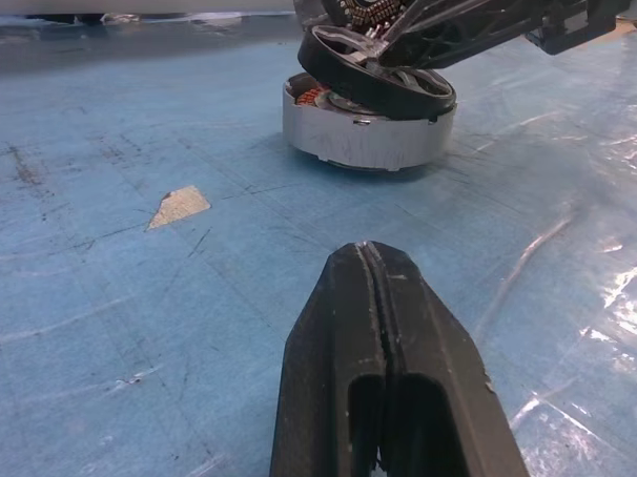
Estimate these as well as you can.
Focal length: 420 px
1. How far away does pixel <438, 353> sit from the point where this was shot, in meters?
0.06 m.
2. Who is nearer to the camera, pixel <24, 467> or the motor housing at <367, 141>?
Pixel <24, 467>.
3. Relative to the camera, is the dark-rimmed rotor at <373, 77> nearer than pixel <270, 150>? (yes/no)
Yes.
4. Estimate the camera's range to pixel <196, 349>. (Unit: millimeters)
121 mm.
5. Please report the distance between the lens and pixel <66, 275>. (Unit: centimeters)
15 cm.
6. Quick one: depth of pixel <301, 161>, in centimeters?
23 cm.
